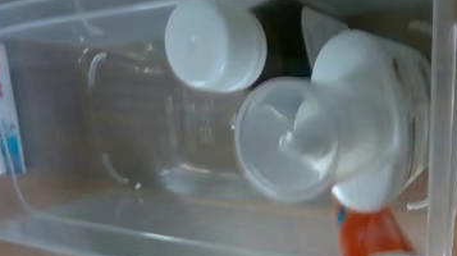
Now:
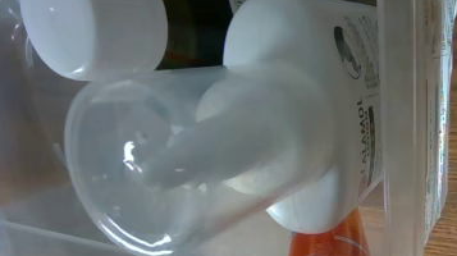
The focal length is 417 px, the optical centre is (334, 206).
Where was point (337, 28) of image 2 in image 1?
[394, 59]
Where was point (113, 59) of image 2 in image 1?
[232, 75]
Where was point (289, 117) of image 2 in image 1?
[369, 117]
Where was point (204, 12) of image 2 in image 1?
[287, 45]
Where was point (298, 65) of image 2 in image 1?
[371, 84]
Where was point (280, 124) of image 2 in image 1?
[364, 121]
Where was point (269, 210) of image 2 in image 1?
[334, 192]
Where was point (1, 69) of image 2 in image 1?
[63, 88]
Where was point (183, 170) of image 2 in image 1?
[316, 141]
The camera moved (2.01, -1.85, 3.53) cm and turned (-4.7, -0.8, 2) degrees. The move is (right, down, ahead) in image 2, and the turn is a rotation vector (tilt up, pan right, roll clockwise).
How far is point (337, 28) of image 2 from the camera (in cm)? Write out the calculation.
Match in image 1: (394, 59)
Lens distortion: small
With the camera's turn undone = (394, 59) rotated by (4.7, 0.8, -2) degrees = (396, 17)
Parallax in x = 396 - 337 = 59 px
Pixels from centre = 396 - 334 = 62 px
Depth = (focal length · move right - pixels from centre · move ahead) / parallax = (417 · 2.01 - 62 · 3.53) / 59 = (838.17 - 218.86) / 59 = 619.31 / 59 = 10.5 cm
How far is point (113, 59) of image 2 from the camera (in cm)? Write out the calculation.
Match in image 1: (232, 75)
Lens distortion: small
With the camera's turn undone = (232, 75) rotated by (4.7, 0.8, -2) degrees = (230, 41)
Parallax in x = 230 - 113 = 117 px
Pixels from centre = 230 - 334 = -104 px
Depth = (focal length · move right - pixels from centre · move ahead) / parallax = (417 · 2.01 - (-104) · 3.53) / 117 = (838.17 - (-367.12)) / 117 = 1205.29 / 117 = 10.3 cm
